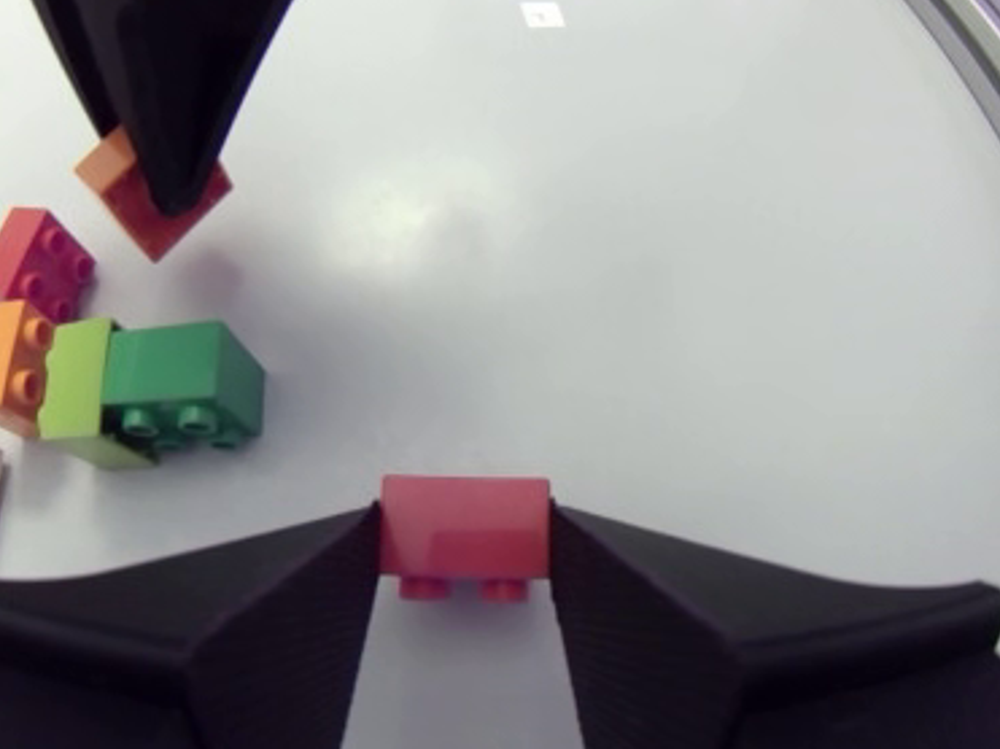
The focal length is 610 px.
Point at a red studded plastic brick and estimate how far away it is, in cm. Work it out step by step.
Location: (464, 537)
Edges: (463, 579), (465, 477)
Span in the image = √((465 − 463)² + (579 − 477)²) = 102 px
Real span ≈ 1.8 cm
Depth = focal length × real span ÷ span in the image = 610 × 1.8 ÷ 102 = 10.8 cm
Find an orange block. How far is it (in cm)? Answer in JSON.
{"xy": [9, 359], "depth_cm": 13.2}
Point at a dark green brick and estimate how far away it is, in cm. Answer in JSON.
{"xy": [187, 383], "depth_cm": 12.7}
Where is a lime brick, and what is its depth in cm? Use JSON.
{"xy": [79, 383], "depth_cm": 12.8}
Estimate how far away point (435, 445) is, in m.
0.152
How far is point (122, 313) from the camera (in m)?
0.171
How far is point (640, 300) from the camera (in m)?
0.166
